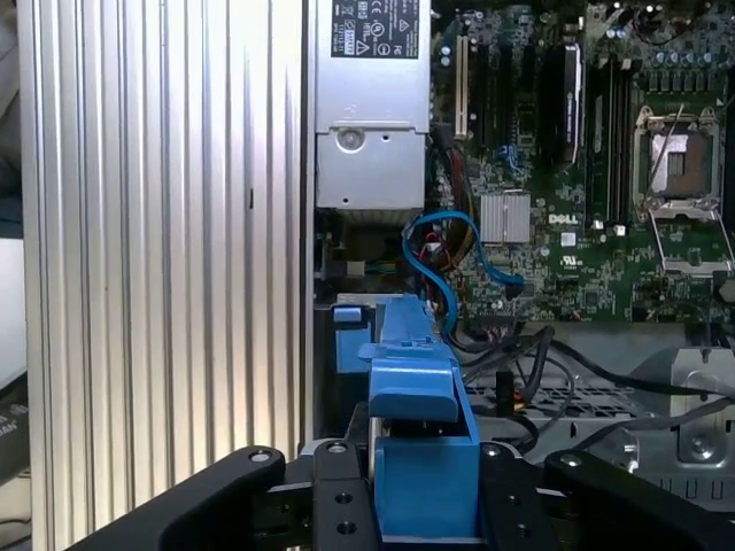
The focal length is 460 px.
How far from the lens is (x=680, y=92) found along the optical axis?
1.314ft

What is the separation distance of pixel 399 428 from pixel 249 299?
33.9 cm

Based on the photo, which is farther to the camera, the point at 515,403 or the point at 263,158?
the point at 263,158

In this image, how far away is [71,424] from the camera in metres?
0.431

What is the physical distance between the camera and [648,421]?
0.296 metres

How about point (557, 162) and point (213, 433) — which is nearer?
point (557, 162)

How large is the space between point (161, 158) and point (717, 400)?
1.649 ft

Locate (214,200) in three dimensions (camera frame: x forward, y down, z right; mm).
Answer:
(427, -77, -143)

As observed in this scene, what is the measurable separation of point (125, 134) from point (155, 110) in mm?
38

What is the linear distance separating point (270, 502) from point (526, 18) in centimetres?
43.9

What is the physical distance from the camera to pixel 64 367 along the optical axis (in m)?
0.433

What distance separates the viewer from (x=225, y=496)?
9.6 cm

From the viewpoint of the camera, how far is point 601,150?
38.4 centimetres

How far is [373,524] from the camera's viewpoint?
0.279 ft

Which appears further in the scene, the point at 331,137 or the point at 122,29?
the point at 122,29

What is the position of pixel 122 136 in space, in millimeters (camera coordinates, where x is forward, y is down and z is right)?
(429, -139, -232)

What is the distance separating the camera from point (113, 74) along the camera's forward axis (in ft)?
1.388
